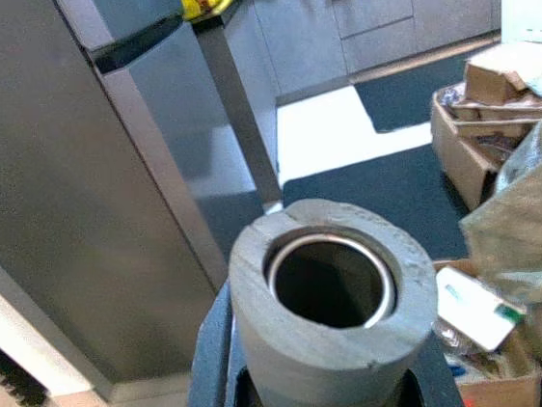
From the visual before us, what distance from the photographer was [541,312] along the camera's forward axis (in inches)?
30.42

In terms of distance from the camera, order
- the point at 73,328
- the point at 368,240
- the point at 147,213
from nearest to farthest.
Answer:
the point at 368,240, the point at 147,213, the point at 73,328

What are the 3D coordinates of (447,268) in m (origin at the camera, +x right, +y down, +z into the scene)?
(0.428, 0.158, 0.955)

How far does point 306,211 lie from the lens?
70 millimetres

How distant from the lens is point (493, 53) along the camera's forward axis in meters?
1.143

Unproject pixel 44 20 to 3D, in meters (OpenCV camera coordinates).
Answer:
(-0.375, -0.303, 0.640)

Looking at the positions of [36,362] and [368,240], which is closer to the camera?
[368,240]

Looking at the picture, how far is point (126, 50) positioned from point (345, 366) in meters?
0.759

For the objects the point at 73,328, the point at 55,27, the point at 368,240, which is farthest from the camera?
the point at 73,328

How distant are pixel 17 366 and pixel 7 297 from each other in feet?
1.113

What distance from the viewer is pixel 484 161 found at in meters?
1.090

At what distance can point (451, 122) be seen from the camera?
4.133 ft

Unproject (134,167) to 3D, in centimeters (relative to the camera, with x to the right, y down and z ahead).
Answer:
(-27.3, -7.3, 78.1)

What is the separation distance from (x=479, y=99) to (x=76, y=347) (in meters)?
1.353

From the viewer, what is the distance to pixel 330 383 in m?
0.067

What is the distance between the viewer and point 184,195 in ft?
2.661

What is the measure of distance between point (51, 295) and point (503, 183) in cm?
113.4

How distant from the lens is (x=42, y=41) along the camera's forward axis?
658 millimetres

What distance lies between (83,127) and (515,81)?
105.6 cm

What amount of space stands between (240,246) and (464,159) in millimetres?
1280

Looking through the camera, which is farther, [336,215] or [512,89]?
[512,89]

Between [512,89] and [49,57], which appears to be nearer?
[49,57]

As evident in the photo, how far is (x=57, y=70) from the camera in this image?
68.4cm
